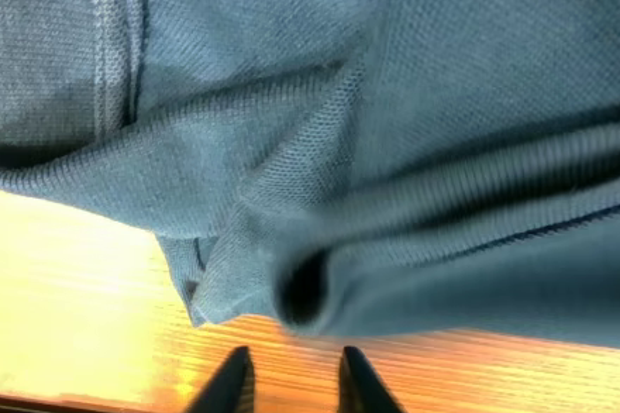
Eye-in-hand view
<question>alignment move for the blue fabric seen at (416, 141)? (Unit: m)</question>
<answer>0.030 m to the right and 0.037 m up, then it's aligned.</answer>
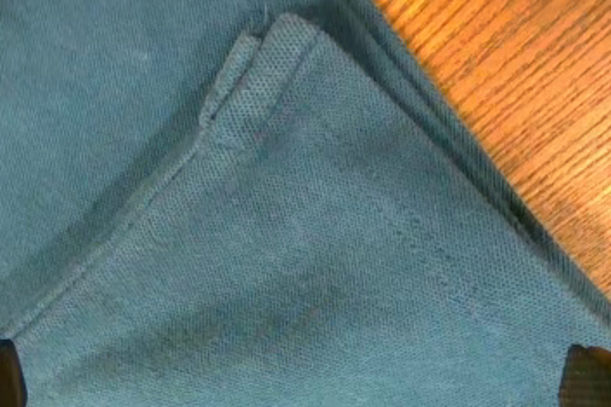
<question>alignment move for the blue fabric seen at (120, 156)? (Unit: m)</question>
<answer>0.056 m to the left and 0.003 m up, then it's aligned.</answer>
